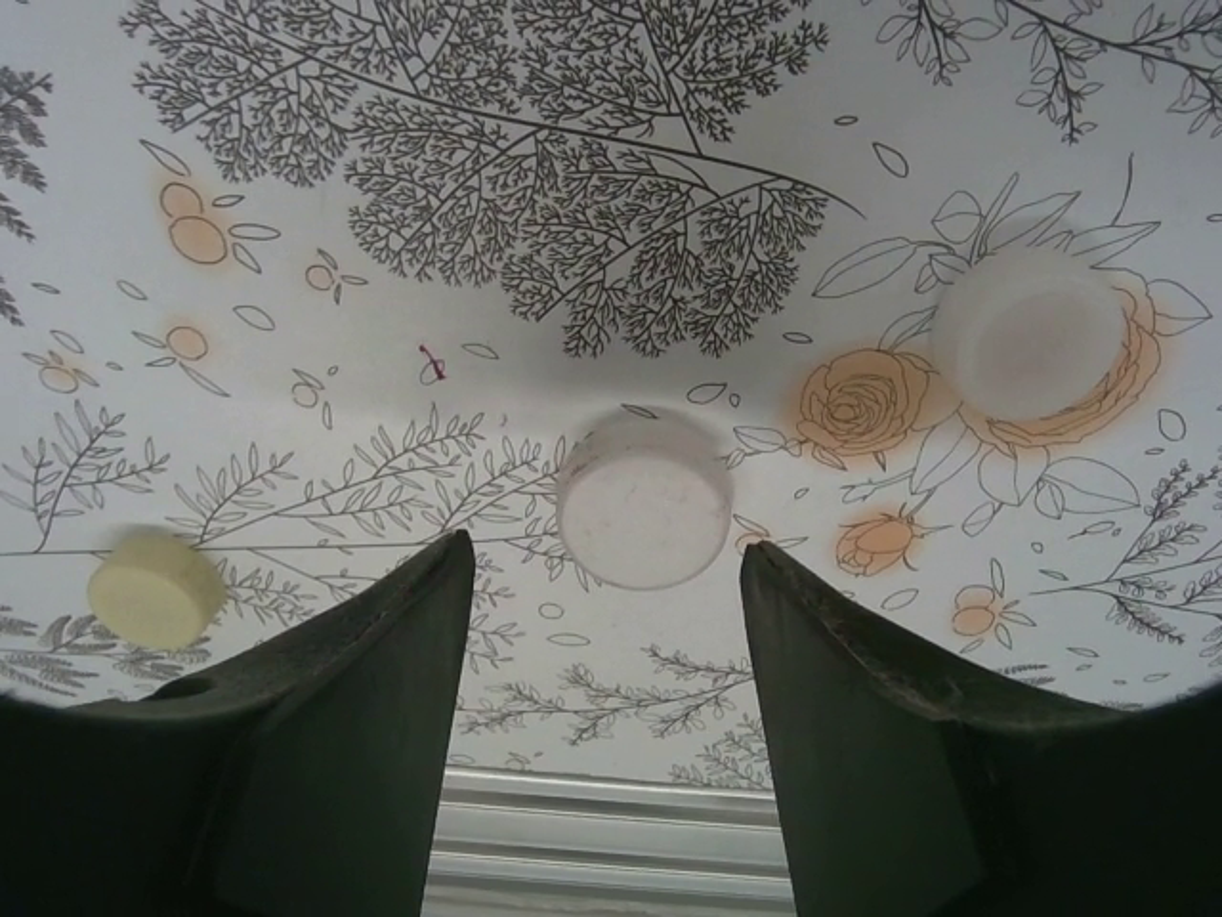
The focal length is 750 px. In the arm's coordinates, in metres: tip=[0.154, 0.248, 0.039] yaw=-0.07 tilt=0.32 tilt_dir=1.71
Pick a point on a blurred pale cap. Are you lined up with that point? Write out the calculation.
Blurred pale cap: pixel (1032, 335)
Spot straight below the gripper: (612, 500)
Offset right in the image ≈ 0.078 m
Offset up in the image ≈ 0.041 m
Image right, in the arm's axes = (cos(yaw), sin(yaw)) = (cos(-0.07), sin(-0.07)) = (0.998, -0.070)
Image up, in the arm's axes = (-sin(yaw), cos(yaw)) = (0.070, 0.998)
Move = offset right * image right + offset up * image up = 0.078 * (0.998, -0.070) + 0.041 * (0.070, 0.998) = (0.081, 0.035) m
Target = tip + move = (0.154, 0.248) + (0.081, 0.035) = (0.235, 0.283) m
Distance to move = sqrt(0.081^2 + 0.035^2) = 0.088 m
Lined up (within 0.02 m)? 0.088 >= 0.02, so no
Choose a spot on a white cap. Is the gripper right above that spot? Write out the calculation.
White cap: pixel (648, 501)
Spot straight below the gripper: (612, 500)
Offset right in the image ≈ 0.007 m
Offset up in the image ≈ -0.001 m
Image right, in the arm's axes = (cos(yaw), sin(yaw)) = (cos(-0.07), sin(-0.07)) = (0.998, -0.070)
Image up, in the arm's axes = (-sin(yaw), cos(yaw)) = (0.070, 0.998)
Move = offset right * image right + offset up * image up = 0.007 * (0.998, -0.070) + (-0.001) * (0.070, 0.998) = (0.007, -0.001) m
Target = tip + move = (0.154, 0.248) + (0.007, -0.001) = (0.161, 0.247) m
Distance to move = sqrt(0.007^2 + (-0.001)^2) = 0.007 m
Lined up (within 0.02 m)? 0.007 < 0.02, so yes
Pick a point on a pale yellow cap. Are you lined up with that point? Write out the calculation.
Pale yellow cap: pixel (153, 589)
Spot straight below the gripper: (612, 500)
Offset right in the image ≈ -0.114 m
Offset up in the image ≈ -0.031 m
Image right, in the arm's axes = (cos(yaw), sin(yaw)) = (cos(-0.07), sin(-0.07)) = (0.998, -0.070)
Image up, in the arm's axes = (-sin(yaw), cos(yaw)) = (0.070, 0.998)
Move = offset right * image right + offset up * image up = -0.114 * (0.998, -0.070) + (-0.031) * (0.070, 0.998) = (-0.116, -0.023) m
Target = tip + move = (0.154, 0.248) + (-0.116, -0.023) = (0.038, 0.225) m
Distance to move = sqrt((-0.116)^2 + (-0.023)^2) = 0.118 m
Lined up (within 0.02 m)? 0.118 >= 0.02, so no
